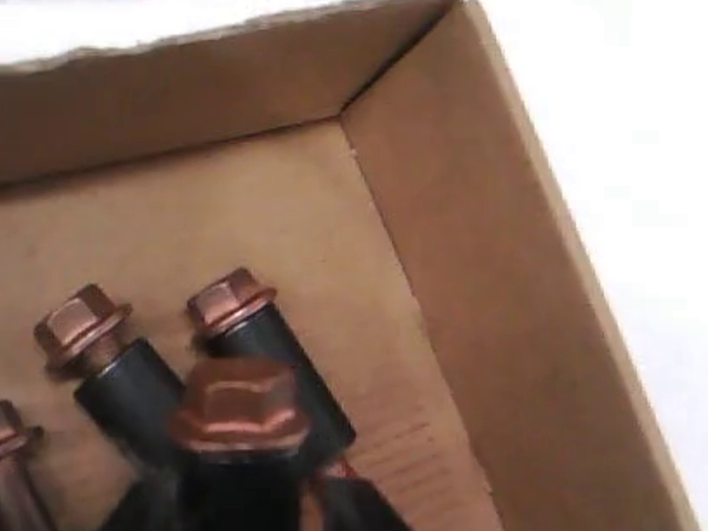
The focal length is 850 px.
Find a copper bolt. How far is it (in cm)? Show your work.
Position in the image: (78, 337)
Opposite edges: (49, 362), (125, 304)
Span in the image = sqrt((125 - 49)^2 + (362 - 304)^2) = 96 px
Physical span: about 1.9 cm
Depth = focal length * physical span / span in the image = 850 * 1.9 / 96 = 16.8 cm
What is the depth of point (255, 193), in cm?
20.6
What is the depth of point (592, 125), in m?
0.259
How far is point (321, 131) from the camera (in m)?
0.218
